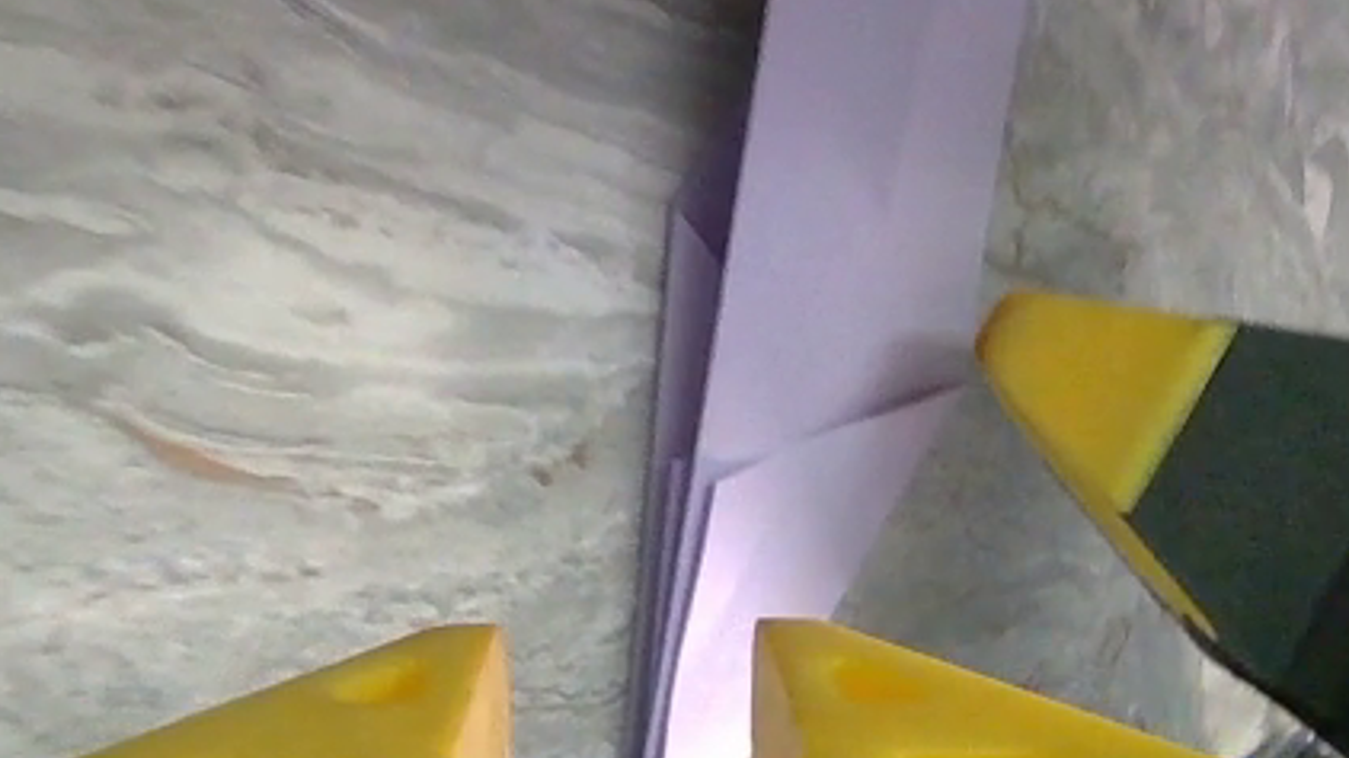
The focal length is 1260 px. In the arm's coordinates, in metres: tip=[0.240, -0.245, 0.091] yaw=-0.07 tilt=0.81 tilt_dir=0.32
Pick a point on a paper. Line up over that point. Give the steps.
Paper: pixel (829, 225)
Where the gripper would land: (169, 436)
Error right in the image ≈ 0.118 m
Error up in the image ≈ 0.012 m
Image right, in the arm's axes = (cos(yaw), sin(yaw)) = (cos(-0.07), sin(-0.07)) = (0.998, -0.070)
Image up, in the arm's axes = (-sin(yaw), cos(yaw)) = (0.070, 0.998)
Move = error right × image right + error up × image up = 0.118 × (0.998, -0.070) + 0.012 × (0.070, 0.998) = (0.119, 0.004) m
New position = tip + move = (0.240, -0.245) + (0.119, 0.004) = (0.359, -0.241) m
Distance to move = √(0.119² + 0.004²) = 0.119 m
Lined up to begin with (within 0.02 m)? 0.119 ≥ 0.02, so no
